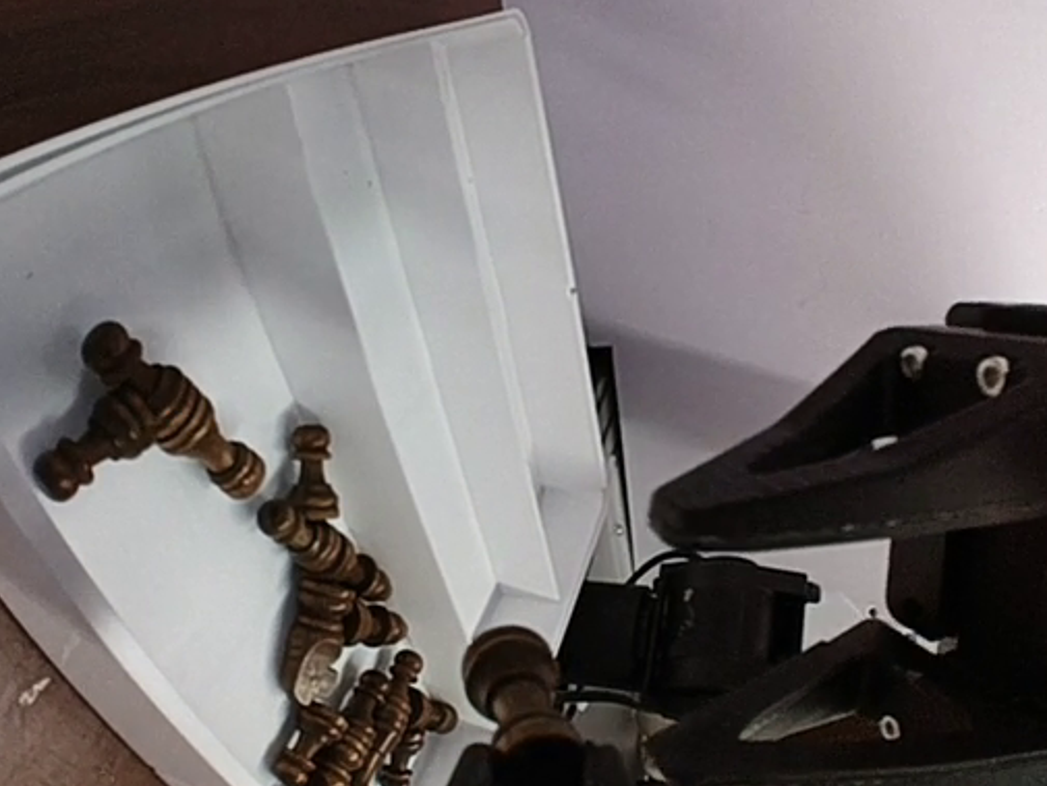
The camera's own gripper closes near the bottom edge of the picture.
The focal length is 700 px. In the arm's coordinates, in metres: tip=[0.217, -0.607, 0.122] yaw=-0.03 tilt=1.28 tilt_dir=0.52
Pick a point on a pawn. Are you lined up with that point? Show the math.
Pawn: pixel (185, 413)
Going straight down, the gripper lands at: (540, 776)
Offset right in the image ~ 0.014 m, ignoring height (the point only appears left of the landing spot because of the viewpoint)
Offset up in the image ~ 0.057 m
Image right, in the arm's axes = (cos(yaw), sin(yaw)) = (cos(-0.03), sin(-0.03)) = (1.000, -0.030)
Image up, in the arm's axes = (-sin(yaw), cos(yaw)) = (0.030, 1.000)
Move = offset right * image right + offset up * image up = 0.014 * (1.000, -0.030) + 0.057 * (0.030, 1.000) = (0.016, 0.057) m
New position = tip + move = (0.217, -0.607) + (0.016, 0.057) = (0.233, -0.550) m
Distance to move = sqrt(0.016**2 + 0.057**2) = 0.059 m
Lined up (within 0.02 m)? 0.059 >= 0.02, so no
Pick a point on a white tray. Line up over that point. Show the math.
White tray: pixel (328, 233)
Going straight down, the gripper lands at: (540, 776)
Offset right in the image ~ 0.040 m, ignoring height (the point only appears left of the landing spot because of the viewpoint)
Offset up in the image ~ 0.104 m
Image right, in the arm's axes = (cos(yaw), sin(yaw)) = (cos(-0.03), sin(-0.03)) = (1.000, -0.030)
Image up, in the arm's axes = (-sin(yaw), cos(yaw)) = (0.030, 1.000)
Move = offset right * image right + offset up * image up = 0.040 * (1.000, -0.030) + 0.104 * (0.030, 1.000) = (0.043, 0.103) m
New position = tip + move = (0.217, -0.607) + (0.043, 0.103) = (0.260, -0.504) m
Distance to move = sqrt(0.043**2 + 0.103**2) = 0.112 m
Lined up before the move (within 0.02 m)? 0.112 >= 0.02, so no
